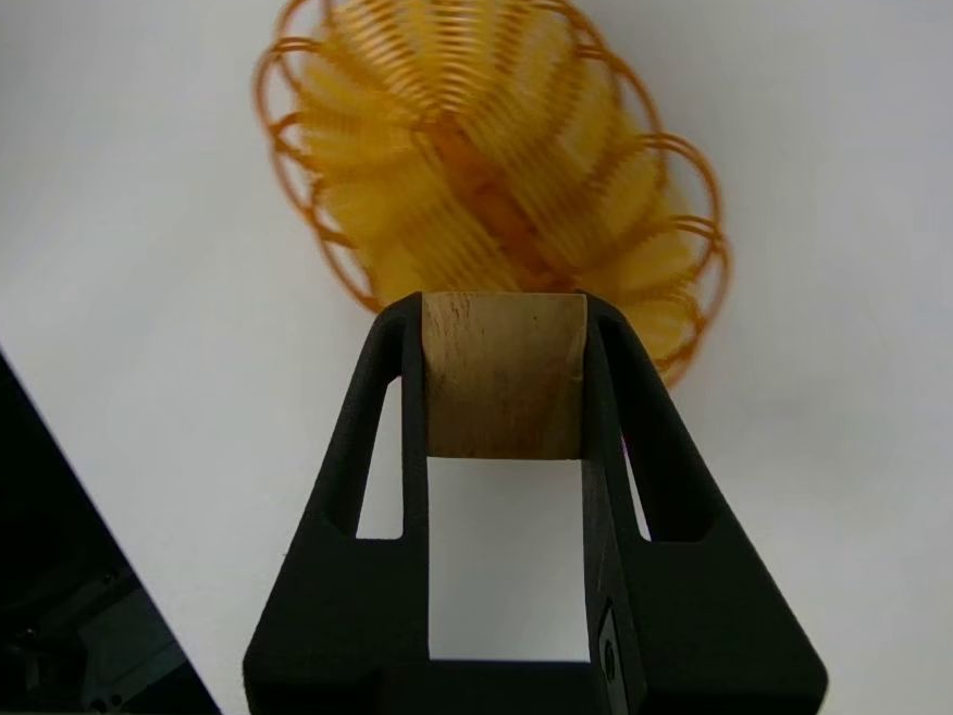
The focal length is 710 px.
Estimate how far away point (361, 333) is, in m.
0.286
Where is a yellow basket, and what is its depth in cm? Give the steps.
Pixel: (471, 145)
Edge pixels: (255, 86), (719, 201)
Apparent size = √((719 − 255)² + (201 − 86)²) = 478 px
True size ≈ 19.9 cm
Distance from the camera = focal length × true size ÷ apparent size = 710 × 19.9 ÷ 478 = 29.6 cm
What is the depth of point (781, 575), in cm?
27.1
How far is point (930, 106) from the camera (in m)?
0.281
